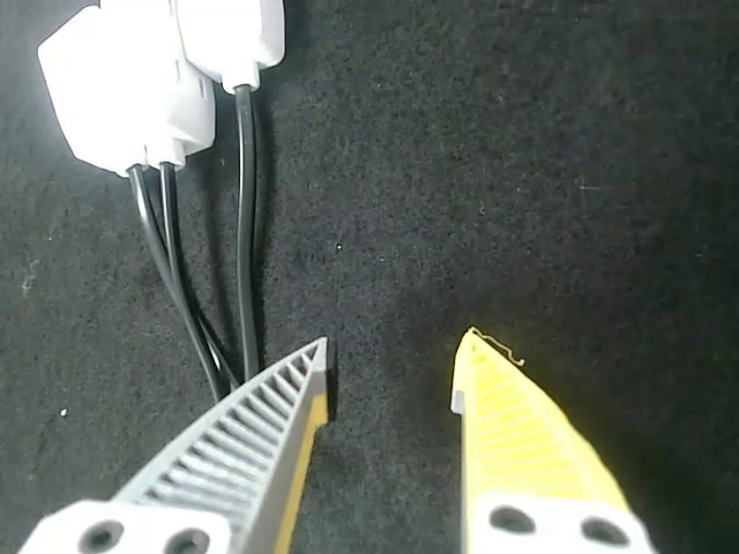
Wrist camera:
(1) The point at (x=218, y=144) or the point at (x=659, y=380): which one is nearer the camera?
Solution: point at (x=659, y=380)
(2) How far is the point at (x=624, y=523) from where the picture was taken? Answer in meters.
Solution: 0.072
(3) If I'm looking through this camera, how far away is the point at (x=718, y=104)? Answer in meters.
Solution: 0.128
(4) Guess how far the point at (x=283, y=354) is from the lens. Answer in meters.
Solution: 0.160
